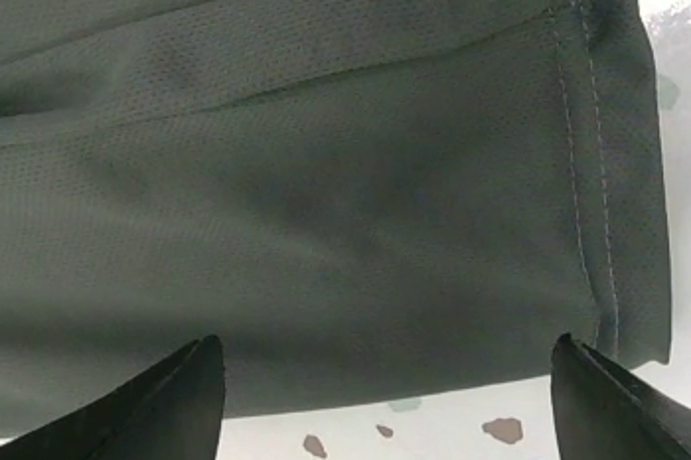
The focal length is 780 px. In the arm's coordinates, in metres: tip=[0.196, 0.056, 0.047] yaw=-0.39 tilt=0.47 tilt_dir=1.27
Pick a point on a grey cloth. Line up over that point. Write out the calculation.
Grey cloth: pixel (133, 68)
Where the gripper would land: (394, 275)
Gap right in the picture ≈ -0.053 m
Gap up in the picture ≈ 0.050 m
Picture right, in the arm's axes = (cos(yaw), sin(yaw)) = (cos(-0.39), sin(-0.39)) = (0.925, -0.380)
Picture up, in the arm's axes = (-sin(yaw), cos(yaw)) = (0.380, 0.925)
Move = gap right × picture right + gap up × picture up = -0.053 × (0.925, -0.380) + 0.050 × (0.380, 0.925) = (-0.030, 0.066) m
New position = tip + move = (0.196, 0.056) + (-0.030, 0.066) = (0.166, 0.122) m
Distance to move = √((-0.030)² + 0.066²) = 0.072 m
Lined up to begin with (within 0.02 m)? 0.072 ≥ 0.02, so no
